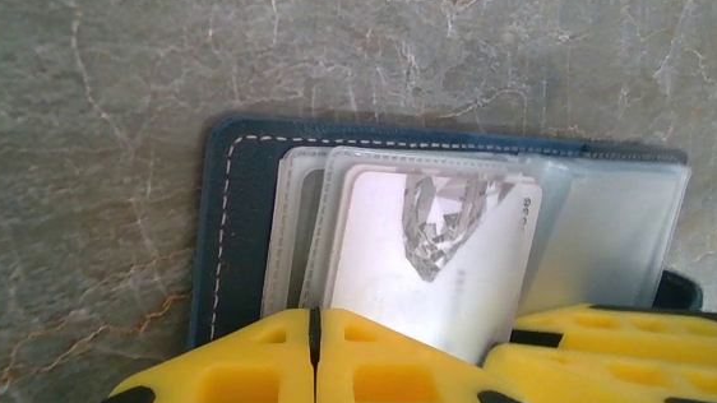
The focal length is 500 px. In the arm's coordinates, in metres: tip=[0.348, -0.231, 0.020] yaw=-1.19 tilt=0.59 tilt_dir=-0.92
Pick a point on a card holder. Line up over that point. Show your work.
Card holder: at (246, 147)
Spot straight below the gripper: (289, 310)
Offset right in the picture ≈ -0.008 m
Offset up in the picture ≈ 0.036 m
Picture right, in the arm's axes = (cos(yaw), sin(yaw)) = (cos(-1.19), sin(-1.19)) = (0.372, -0.928)
Picture up, in the arm's axes = (-sin(yaw), cos(yaw)) = (0.928, 0.372)
Move = offset right · picture right + offset up · picture up = -0.008 · (0.372, -0.928) + 0.036 · (0.928, 0.372) = (0.030, 0.021) m
Target = tip + move = (0.348, -0.231) + (0.030, 0.021) = (0.378, -0.210) m
Distance to move = √(0.030² + 0.021²) = 0.037 m
Lined up before moving (within 0.02 m)? 0.037 ≥ 0.02, so no
